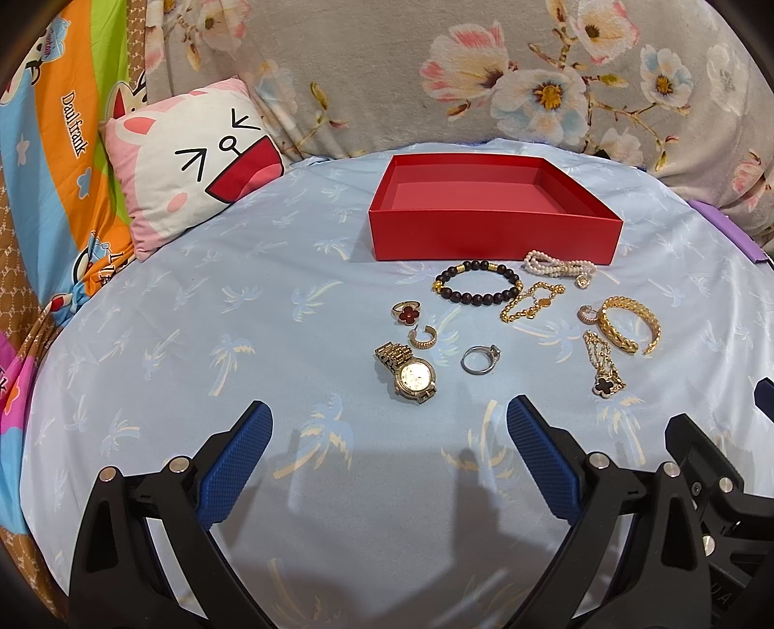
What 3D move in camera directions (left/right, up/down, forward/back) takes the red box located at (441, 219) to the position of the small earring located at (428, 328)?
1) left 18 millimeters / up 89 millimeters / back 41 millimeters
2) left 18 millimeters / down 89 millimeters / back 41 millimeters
2) left 18 millimeters / down 89 millimeters / back 41 millimeters
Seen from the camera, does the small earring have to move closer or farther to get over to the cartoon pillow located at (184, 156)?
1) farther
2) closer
1) farther
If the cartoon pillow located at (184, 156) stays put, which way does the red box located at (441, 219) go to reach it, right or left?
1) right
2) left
2) left
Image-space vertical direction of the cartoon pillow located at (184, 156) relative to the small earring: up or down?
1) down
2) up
2) up
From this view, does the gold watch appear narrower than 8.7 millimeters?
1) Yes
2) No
2) No
